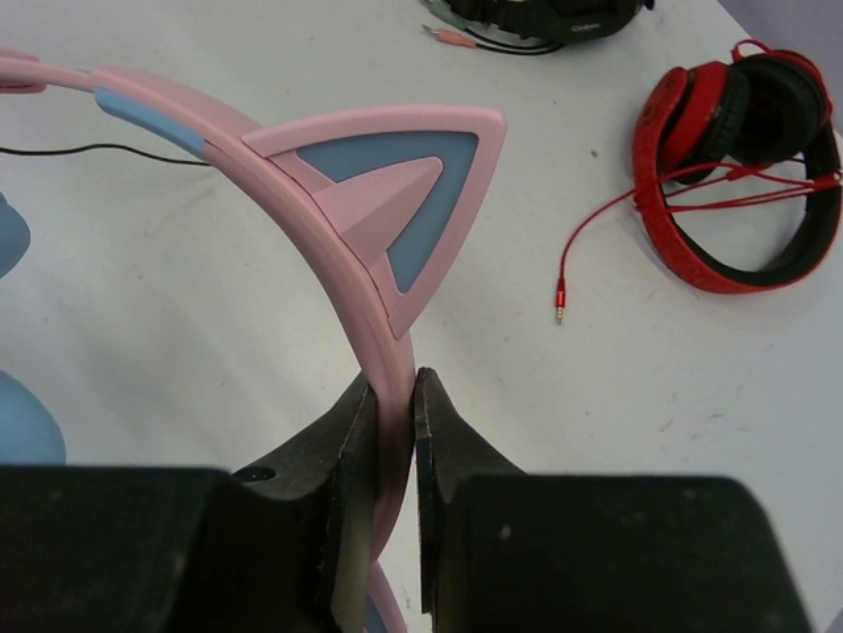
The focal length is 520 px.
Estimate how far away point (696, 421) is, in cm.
39.8
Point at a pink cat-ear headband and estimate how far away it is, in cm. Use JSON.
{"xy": [376, 190], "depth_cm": 10.6}
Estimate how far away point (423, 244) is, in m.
0.11
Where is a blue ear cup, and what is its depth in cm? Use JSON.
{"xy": [13, 227], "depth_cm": 14.1}
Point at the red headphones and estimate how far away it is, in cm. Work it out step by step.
Location: (759, 111)
Endpoints: (730, 65), (744, 292)
Size in pixels = √((744 − 730)² + (292 − 65)²) = 227 px
Actual size ≈ 16.6 cm
Depth = focal length × actual size ÷ size in pixels = 520 × 16.6 ÷ 227 = 38.0 cm
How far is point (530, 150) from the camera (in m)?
0.42
